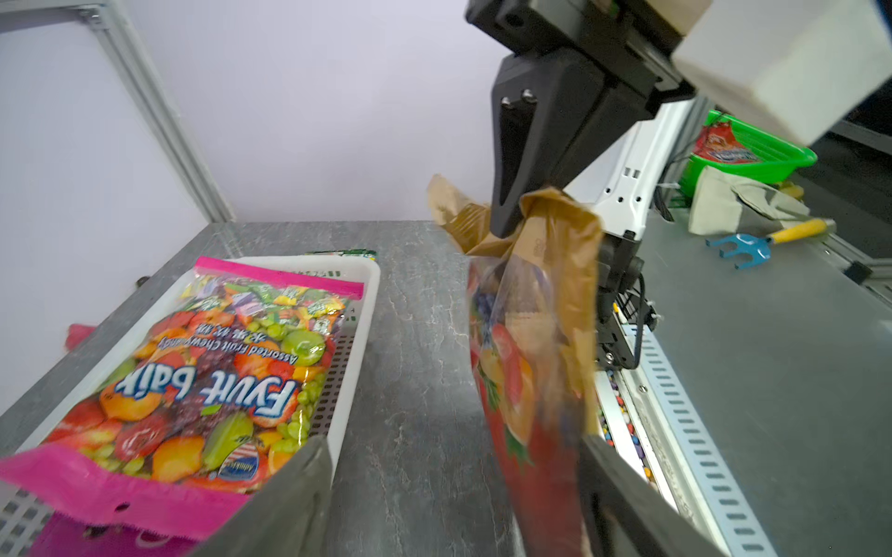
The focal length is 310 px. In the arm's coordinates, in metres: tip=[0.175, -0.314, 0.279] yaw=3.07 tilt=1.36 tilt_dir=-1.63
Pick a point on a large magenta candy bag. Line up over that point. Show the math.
Large magenta candy bag: at (159, 453)
Going straight down, the gripper lands: below the image
Error right in the image ≈ -0.259 m
Error up in the image ≈ 0.076 m
Image right, in the arm's axes = (cos(yaw), sin(yaw)) = (cos(3.07), sin(3.07)) = (-0.997, 0.072)
Image up, in the arm's axes = (-sin(yaw), cos(yaw)) = (-0.072, -0.997)
Move = error right · image right + error up · image up = -0.259 · (-0.997, 0.072) + 0.076 · (-0.072, -0.997) = (0.253, -0.094) m
New position = tip + move = (0.175, -0.314) + (0.253, -0.094) = (0.428, -0.408) m
Distance to move = √(0.253² + (-0.094)²) = 0.270 m
Already lined up (within 0.02 m)? 0.270 ≥ 0.02, so no
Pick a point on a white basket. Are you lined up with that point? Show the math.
White basket: at (332, 263)
Going straight down, the gripper lands: below the image
Error right in the image ≈ -0.171 m
Error up in the image ≈ 0.304 m
Image right, in the arm's axes = (cos(yaw), sin(yaw)) = (cos(3.07), sin(3.07)) = (-0.997, 0.072)
Image up, in the arm's axes = (-sin(yaw), cos(yaw)) = (-0.072, -0.997)
Move = error right · image right + error up · image up = -0.171 · (-0.997, 0.072) + 0.304 · (-0.072, -0.997) = (0.149, -0.315) m
New position = tip + move = (0.175, -0.314) + (0.149, -0.315) = (0.324, -0.629) m
Distance to move = √(0.149² + (-0.315)²) = 0.348 m
Lined up (within 0.02 m)? 0.348 ≥ 0.02, so no
